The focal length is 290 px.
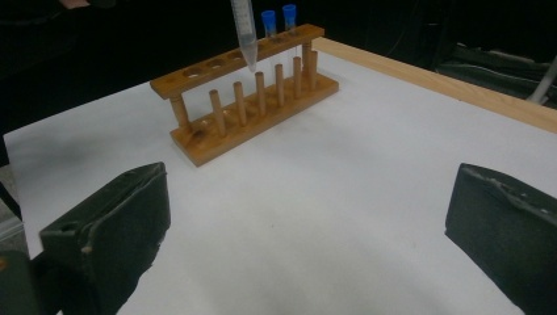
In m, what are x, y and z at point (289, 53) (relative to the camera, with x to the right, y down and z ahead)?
(0.024, -0.202, 0.548)

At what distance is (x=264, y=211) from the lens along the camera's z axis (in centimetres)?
27.3

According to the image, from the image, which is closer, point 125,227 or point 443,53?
point 125,227

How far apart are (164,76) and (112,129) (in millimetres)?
141

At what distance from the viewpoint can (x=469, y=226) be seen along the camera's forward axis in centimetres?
8.0

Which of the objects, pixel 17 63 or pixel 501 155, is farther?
pixel 501 155

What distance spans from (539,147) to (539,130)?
3.5 centimetres

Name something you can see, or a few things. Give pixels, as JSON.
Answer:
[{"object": "wooden rack", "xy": [251, 99]}]

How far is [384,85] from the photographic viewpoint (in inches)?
17.00

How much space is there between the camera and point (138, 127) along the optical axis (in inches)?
15.40

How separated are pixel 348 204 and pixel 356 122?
0.442ft

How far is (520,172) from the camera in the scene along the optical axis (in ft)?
0.944

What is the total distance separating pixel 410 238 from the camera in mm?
243

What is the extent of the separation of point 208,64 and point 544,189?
0.370 meters

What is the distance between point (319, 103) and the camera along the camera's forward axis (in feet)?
1.342

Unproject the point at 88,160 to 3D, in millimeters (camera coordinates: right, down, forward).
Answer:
(-230, 3, 346)

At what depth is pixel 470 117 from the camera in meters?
0.361

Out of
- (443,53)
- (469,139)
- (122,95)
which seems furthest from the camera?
(443,53)
